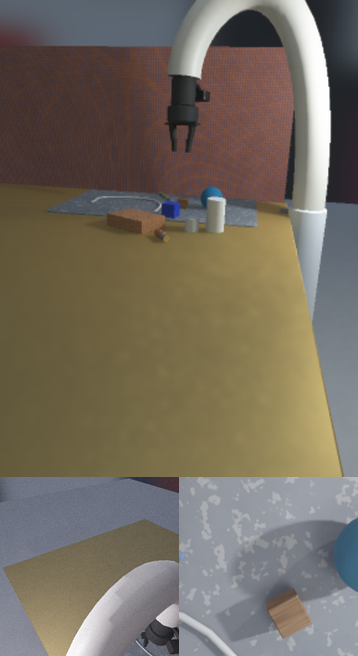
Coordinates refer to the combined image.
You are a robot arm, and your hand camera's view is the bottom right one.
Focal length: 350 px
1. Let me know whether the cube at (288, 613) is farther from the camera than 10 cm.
yes
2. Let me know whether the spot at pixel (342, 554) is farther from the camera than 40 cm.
no
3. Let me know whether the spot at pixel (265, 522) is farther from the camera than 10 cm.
yes
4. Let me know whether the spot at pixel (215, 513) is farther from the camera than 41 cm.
no
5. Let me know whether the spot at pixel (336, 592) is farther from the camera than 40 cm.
no
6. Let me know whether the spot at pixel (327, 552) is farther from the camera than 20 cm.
yes
